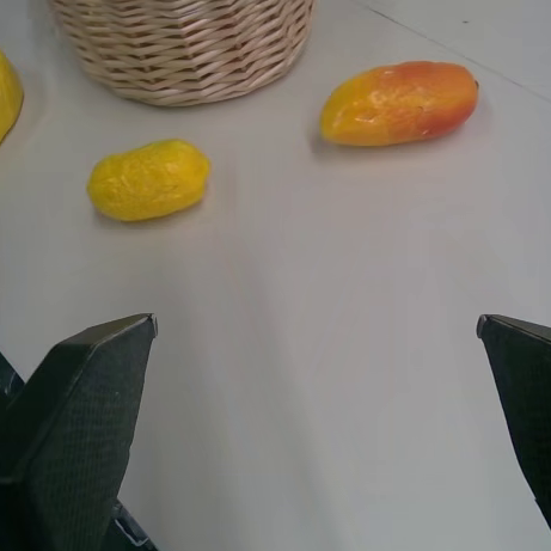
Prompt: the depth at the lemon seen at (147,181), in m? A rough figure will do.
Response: approx. 0.28 meters

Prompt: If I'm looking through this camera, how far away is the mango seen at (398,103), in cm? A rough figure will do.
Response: approx. 30 centimeters

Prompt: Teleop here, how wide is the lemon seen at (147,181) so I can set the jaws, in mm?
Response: approx. 43 millimeters

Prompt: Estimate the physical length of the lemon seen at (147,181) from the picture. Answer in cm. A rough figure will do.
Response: approx. 7 centimeters

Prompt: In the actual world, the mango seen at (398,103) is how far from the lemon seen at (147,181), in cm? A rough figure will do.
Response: approx. 16 centimeters

